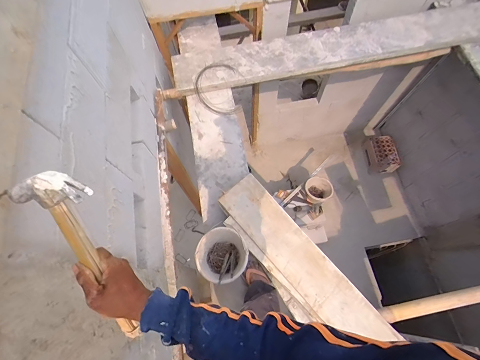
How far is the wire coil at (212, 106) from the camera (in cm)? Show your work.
Edge pixels: (218, 62), (218, 114)
True span ≈ 35.1 cm
Apparent span = 114 - 62 = 52 px
Focal length ≈ 270 px
Depth = focal length · true span / apparent span = 270 · 35.1 / 52 = 182.2 cm
